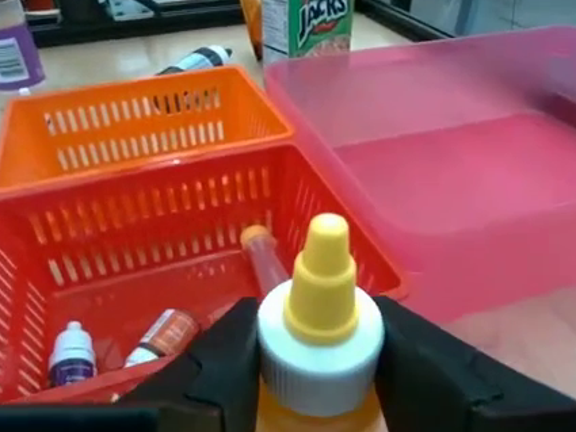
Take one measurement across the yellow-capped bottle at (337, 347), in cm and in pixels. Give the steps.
Real size ≈ 2.4 cm
Opposite edges: (261, 346), (380, 349)
Apparent size = sqrt((380 - 261)^2 + (349 - 346)^2) = 119 px
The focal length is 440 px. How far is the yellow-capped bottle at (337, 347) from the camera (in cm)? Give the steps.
Distance from the camera = focal length * real size / apparent size = 440 * 2.4 / 119 = 8.9 cm
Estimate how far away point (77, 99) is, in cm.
28.4
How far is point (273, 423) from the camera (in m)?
0.09
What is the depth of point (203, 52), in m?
0.40
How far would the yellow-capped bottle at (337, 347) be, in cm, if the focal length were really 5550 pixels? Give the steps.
Distance from the camera = focal length * real size / apparent size = 5550 * 2.4 / 119 = 111.9 cm
